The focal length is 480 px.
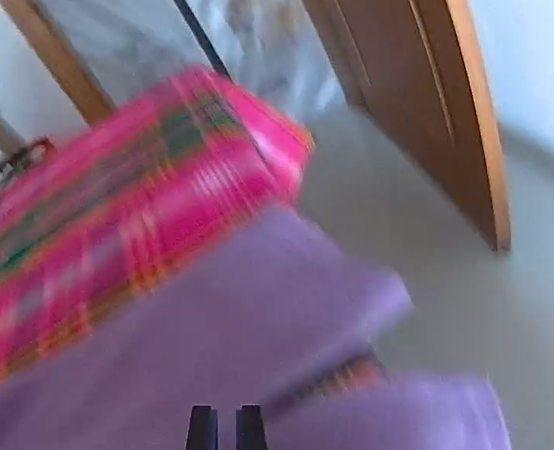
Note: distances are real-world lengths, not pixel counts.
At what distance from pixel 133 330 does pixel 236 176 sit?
5.14 inches

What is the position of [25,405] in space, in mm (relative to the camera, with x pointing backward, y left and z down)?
(-219, 136, 96)

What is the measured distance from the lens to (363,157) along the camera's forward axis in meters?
1.581

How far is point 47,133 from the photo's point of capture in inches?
51.02

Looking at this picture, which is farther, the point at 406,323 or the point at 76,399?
the point at 406,323

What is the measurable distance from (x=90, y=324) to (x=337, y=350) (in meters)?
0.160

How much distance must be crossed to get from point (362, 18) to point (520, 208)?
0.640 meters

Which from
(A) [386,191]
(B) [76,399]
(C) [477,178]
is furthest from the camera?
(A) [386,191]

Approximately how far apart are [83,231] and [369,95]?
1351 mm

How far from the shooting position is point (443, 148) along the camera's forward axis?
3.705ft

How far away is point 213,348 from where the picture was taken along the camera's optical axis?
20.7 centimetres

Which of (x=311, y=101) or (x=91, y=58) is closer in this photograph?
(x=91, y=58)

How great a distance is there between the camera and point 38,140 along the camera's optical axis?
1239mm

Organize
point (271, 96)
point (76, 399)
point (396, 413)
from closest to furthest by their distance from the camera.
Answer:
point (396, 413), point (76, 399), point (271, 96)

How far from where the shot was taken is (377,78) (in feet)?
4.504

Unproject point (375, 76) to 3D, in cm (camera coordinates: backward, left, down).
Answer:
(-138.2, -30.2, -45.7)

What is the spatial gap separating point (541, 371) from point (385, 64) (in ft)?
2.803

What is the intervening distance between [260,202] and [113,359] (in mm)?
124

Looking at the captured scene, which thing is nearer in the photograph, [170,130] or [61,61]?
[170,130]

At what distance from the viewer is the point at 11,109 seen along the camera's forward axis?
1.223m

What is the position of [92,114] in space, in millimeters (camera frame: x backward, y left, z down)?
(-1331, 541, -346)

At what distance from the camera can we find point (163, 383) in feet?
0.658

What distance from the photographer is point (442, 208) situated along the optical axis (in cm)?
125.0
